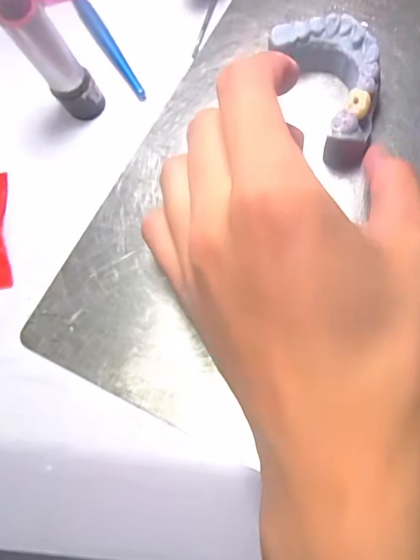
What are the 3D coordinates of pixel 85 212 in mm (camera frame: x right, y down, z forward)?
(-53, -31, 215)

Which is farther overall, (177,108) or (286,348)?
(177,108)

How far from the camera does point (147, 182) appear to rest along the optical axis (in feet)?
0.701

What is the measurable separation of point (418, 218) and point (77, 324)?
0.485 feet

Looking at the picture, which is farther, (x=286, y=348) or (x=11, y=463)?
(x=11, y=463)

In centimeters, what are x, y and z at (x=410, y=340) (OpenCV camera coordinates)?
(5.9, 1.8, 12.0)

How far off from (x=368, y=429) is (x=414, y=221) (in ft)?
0.225

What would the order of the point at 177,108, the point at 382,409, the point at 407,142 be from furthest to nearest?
the point at 177,108 > the point at 407,142 > the point at 382,409

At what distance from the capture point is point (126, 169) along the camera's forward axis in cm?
21.6

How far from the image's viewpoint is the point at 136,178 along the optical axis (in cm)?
21.5

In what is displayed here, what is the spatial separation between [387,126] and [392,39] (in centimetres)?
5.0

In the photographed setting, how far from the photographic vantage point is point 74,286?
20.9 centimetres

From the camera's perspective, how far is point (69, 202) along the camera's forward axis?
0.219m

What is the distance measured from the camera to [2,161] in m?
0.229

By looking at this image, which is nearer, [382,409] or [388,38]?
[382,409]

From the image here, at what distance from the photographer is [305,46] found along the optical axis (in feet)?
0.640

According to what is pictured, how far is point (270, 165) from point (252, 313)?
4.2 cm

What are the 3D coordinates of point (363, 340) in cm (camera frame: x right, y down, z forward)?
(4.3, 1.7, 11.6)

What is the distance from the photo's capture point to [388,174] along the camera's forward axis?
156mm

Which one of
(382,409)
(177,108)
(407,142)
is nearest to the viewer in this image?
(382,409)

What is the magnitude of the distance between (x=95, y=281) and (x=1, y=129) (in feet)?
0.297

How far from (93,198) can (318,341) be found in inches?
5.48

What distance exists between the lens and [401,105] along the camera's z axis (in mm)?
199
